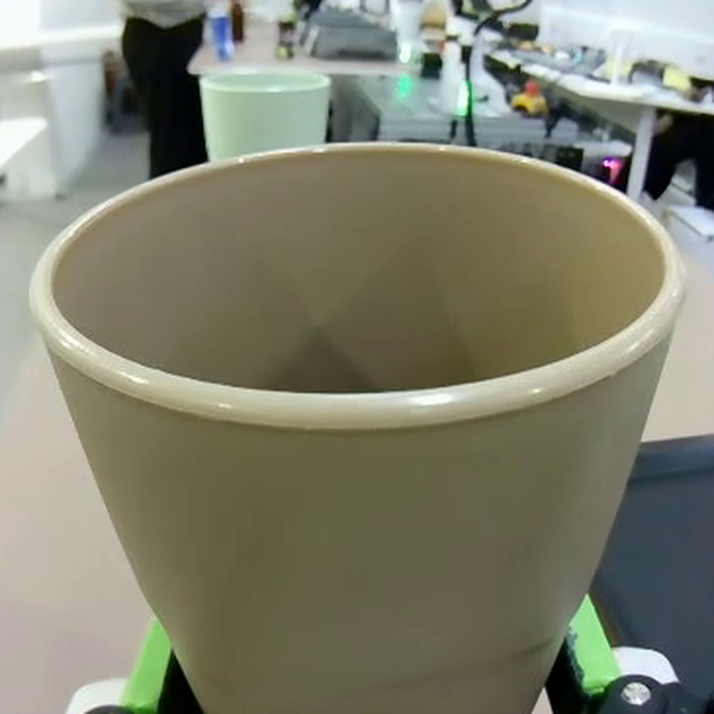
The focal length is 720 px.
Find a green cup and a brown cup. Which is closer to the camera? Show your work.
Green cup: at (257, 110), depth ≈ 42.9 cm
Brown cup: at (357, 370), depth ≈ 13.3 cm
Compare the depths: 13.3 < 42.9
Closer to the camera: brown cup
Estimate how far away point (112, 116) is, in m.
4.137
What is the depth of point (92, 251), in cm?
9.6
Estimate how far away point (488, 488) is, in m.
0.062
